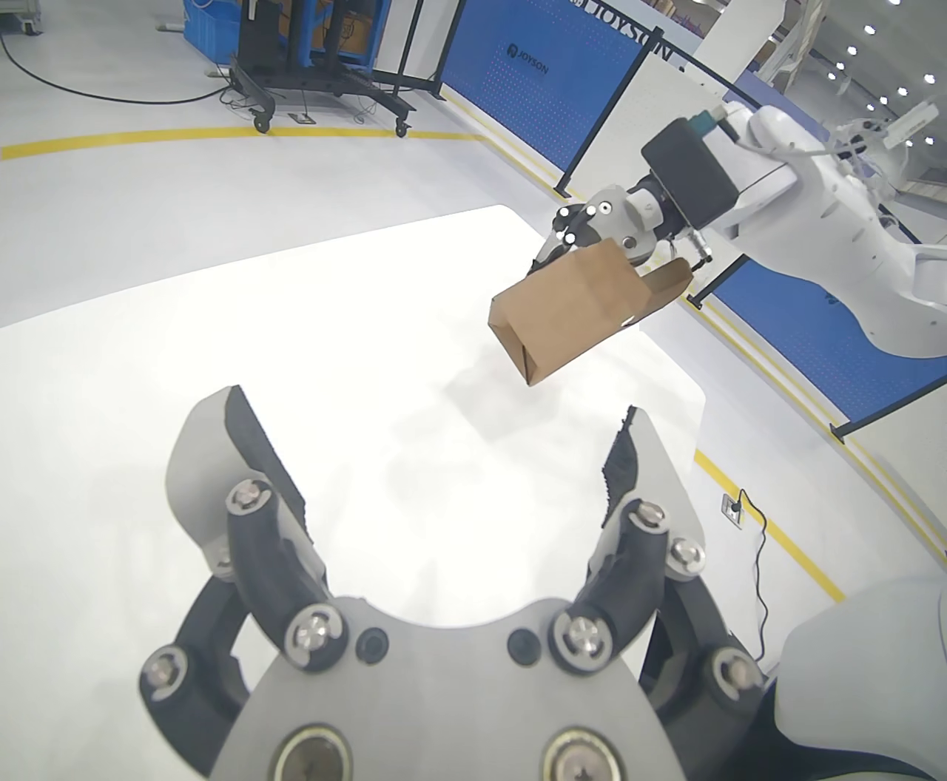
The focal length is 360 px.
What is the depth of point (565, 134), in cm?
271.9
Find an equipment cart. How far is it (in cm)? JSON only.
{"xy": [310, 66], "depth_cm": 198.3}
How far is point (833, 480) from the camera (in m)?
1.999
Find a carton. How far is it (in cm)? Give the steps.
Location: (578, 310)
Endpoints: (564, 254), (613, 335)
Size in pixels = sqrt((613 - 564)**2 + (335 - 254)**2) = 95 px
True size ~ 8.0 cm
Distance = focal length * true size / size in pixels = 360 * 8.0 / 95 = 30.3 cm
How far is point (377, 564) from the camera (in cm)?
28.1
